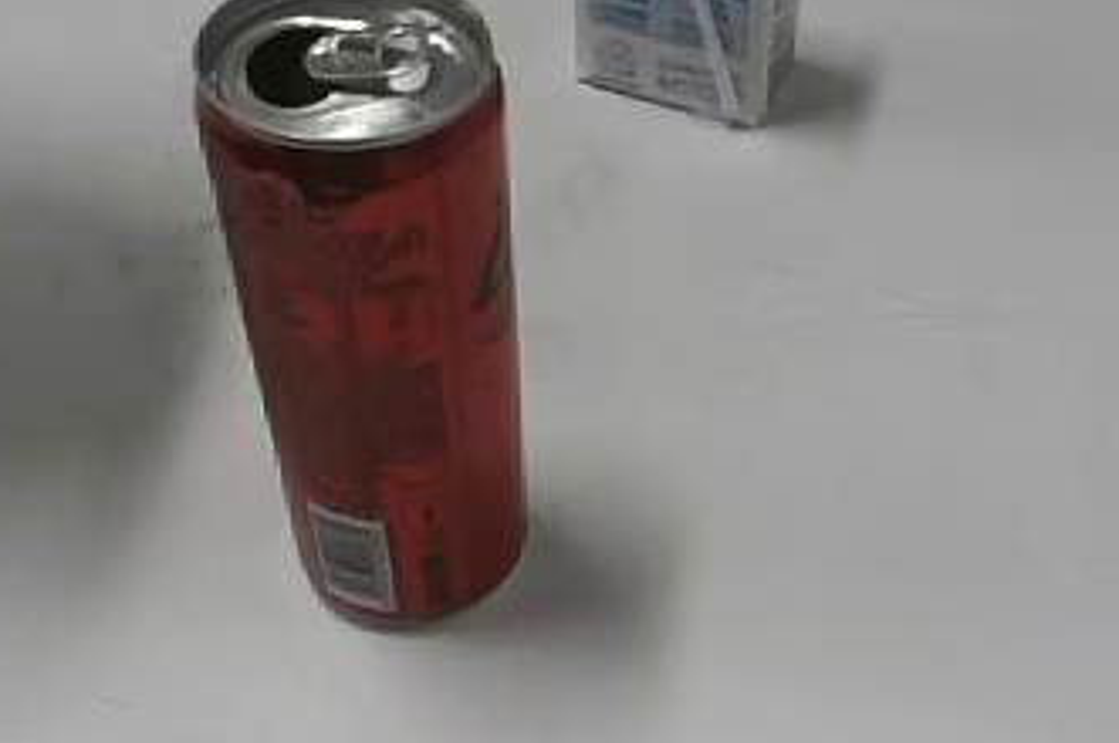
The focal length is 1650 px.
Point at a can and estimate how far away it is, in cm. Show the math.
Position in the image: (349, 86)
Edge pixels: (242, 303), (512, 287)
Apparent size = √((512 − 242)² + (303 − 287)²) = 270 px
Actual size ≈ 5.2 cm
Depth = focal length × actual size ÷ apparent size = 1650 × 5.2 ÷ 270 = 31.8 cm
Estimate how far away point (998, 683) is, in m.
0.38
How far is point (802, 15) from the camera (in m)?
0.55
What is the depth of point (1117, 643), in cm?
39.2
